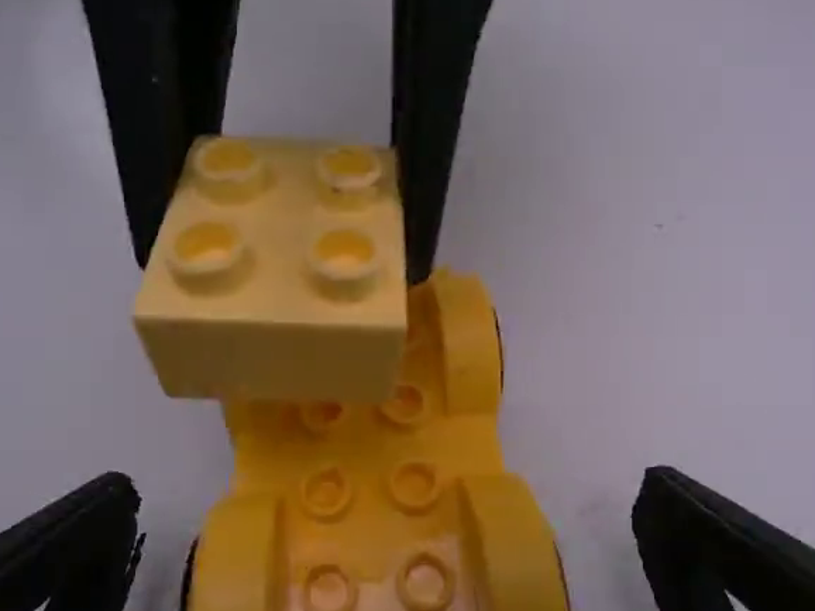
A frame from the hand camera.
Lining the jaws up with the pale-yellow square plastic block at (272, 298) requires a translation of 1.4 centimetres left and 4.4 centimetres up.
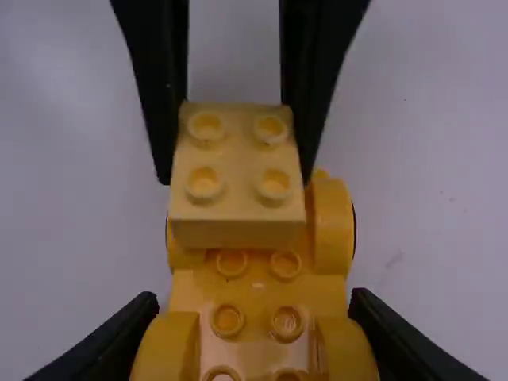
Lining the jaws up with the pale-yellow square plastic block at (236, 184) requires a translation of 0.5 centimetres left and 4.2 centimetres up.
